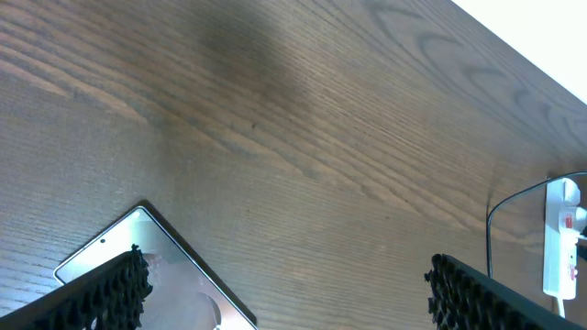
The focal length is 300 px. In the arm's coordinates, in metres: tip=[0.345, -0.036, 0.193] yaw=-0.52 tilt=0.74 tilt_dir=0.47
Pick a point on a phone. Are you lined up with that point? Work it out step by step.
Phone: at (190, 302)
Spot straight below the gripper: (195, 229)
Error right in the image ≈ -0.001 m
Error up in the image ≈ -0.062 m
Image right, in the arm's axes = (cos(yaw), sin(yaw)) = (cos(-0.52), sin(-0.52)) = (0.868, -0.497)
Image up, in the arm's axes = (-sin(yaw), cos(yaw)) = (0.497, 0.868)
Move = error right × image right + error up × image up = -0.001 × (0.868, -0.497) + (-0.062) × (0.497, 0.868) = (-0.032, -0.053) m
Target = tip + move = (0.345, -0.036) + (-0.032, -0.053) = (0.313, -0.089) m
Length of the move = √((-0.032)² + (-0.053)²) = 0.062 m
Lined up (within 0.02 m)? 0.062 ≥ 0.02, so no
